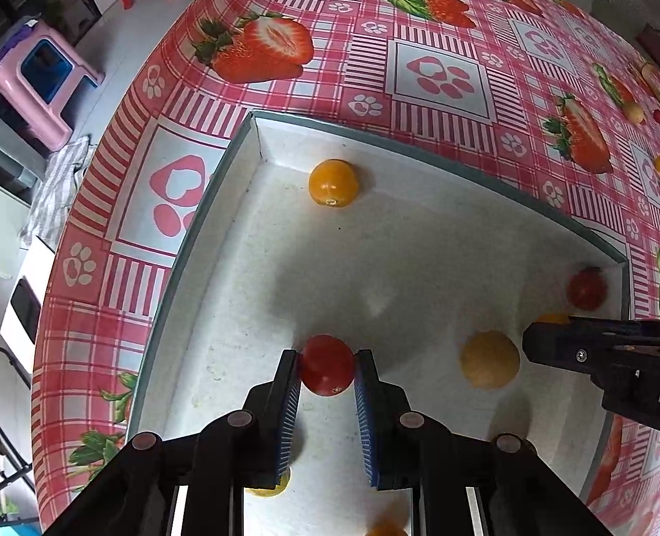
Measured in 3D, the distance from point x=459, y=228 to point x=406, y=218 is 3 cm.
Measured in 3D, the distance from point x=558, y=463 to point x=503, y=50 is 31 cm.
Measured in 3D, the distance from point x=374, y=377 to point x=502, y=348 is 6 cm.
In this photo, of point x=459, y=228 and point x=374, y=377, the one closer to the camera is point x=374, y=377.
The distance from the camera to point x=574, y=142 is 17 cm.
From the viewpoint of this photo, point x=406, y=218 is 15 cm away.
